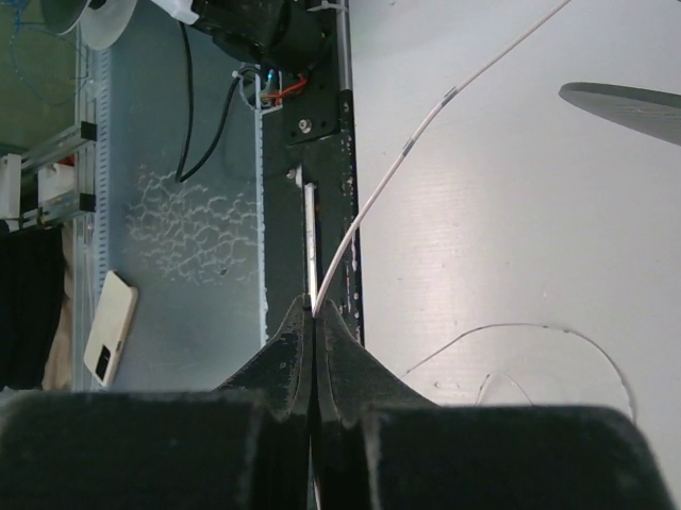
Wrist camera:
Prompt: How far into the scene is point 521,224, counting from the camera?
Response: 361 millimeters

Prompt: How far back from the lens is point 565,211?
Response: 344 millimeters

Prompt: Distance of point 116,112 from the lens?
Response: 717 millimeters

Prompt: Tell me the distance between point 116,112 and point 521,224.
Response: 647 millimeters

Prompt: As seen in the photo, which lies farther from the camera: point 593,296 or point 43,376?
Response: point 43,376

Prompt: What's the camera depth reading for point 269,423?
Response: 37 millimeters

